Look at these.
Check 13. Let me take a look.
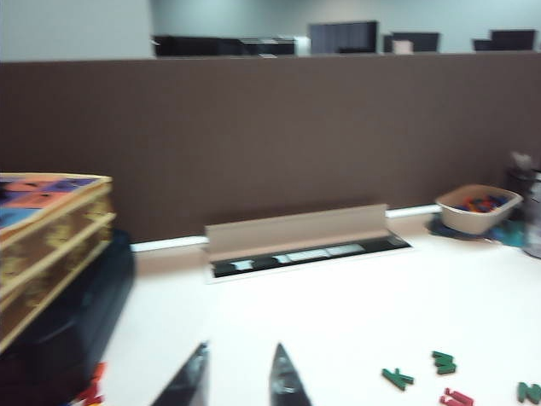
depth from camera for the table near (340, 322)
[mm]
~518mm
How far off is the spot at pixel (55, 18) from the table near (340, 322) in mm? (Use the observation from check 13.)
~903mm
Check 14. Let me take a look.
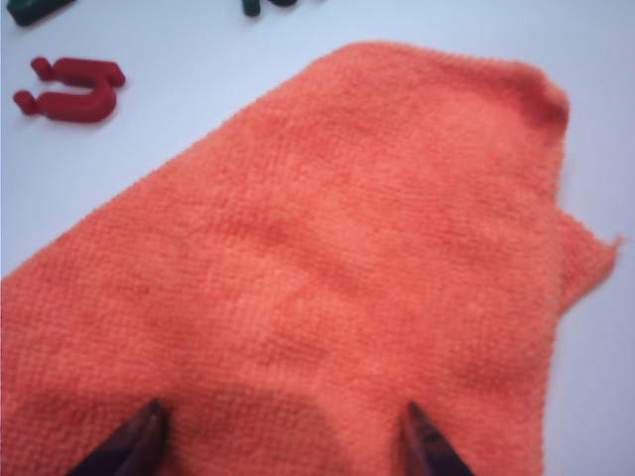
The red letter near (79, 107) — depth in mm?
~140mm
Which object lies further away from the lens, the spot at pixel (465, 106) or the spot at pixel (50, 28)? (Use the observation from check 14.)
the spot at pixel (50, 28)
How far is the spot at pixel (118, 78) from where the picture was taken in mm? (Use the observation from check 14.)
~146mm
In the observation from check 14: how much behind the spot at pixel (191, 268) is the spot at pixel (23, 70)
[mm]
~47mm
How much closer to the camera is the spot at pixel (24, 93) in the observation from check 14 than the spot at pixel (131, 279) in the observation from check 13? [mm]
462mm
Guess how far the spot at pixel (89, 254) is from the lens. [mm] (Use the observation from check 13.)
~518mm
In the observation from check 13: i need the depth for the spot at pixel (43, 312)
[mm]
~415mm
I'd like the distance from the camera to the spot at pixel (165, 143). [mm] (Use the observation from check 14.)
~139mm
